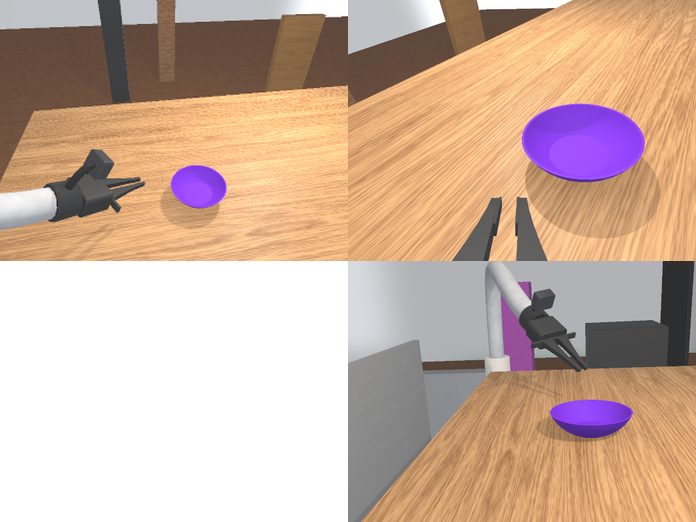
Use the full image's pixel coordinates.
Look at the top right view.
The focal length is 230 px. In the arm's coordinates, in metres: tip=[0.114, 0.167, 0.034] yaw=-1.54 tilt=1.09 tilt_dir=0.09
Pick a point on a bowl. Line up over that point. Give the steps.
Bowl: at (582, 142)
Where the gripper would land, going straight down: (523, 255)
Error right in the picture ~ 0.083 m
Error up in the picture ~ 0.144 m
Picture right, in the arm's axes = (cos(yaw), sin(yaw)) = (cos(-1.54), sin(-1.54)) = (0.031, -1.000)
Picture up, in the arm's axes = (-sin(yaw), cos(yaw)) = (1.000, 0.031)
Move = error right * picture right + error up * picture up = 0.083 * (0.031, -1.000) + 0.144 * (1.000, 0.031) = (0.147, -0.079) m
Target = tip + move = (0.114, 0.167) + (0.147, -0.079) = (0.261, 0.088) m
Distance to move = sqrt(0.147**2 + (-0.079)**2) = 0.167 m
Lined up before moving (within 0.02 m)? 0.167 >= 0.02, so no
